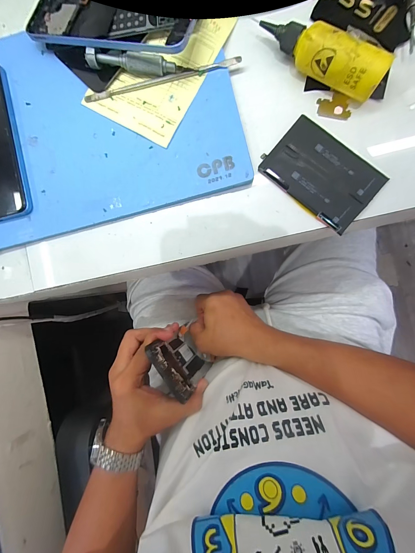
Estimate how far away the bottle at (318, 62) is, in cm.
23.3
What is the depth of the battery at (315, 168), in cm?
24.8
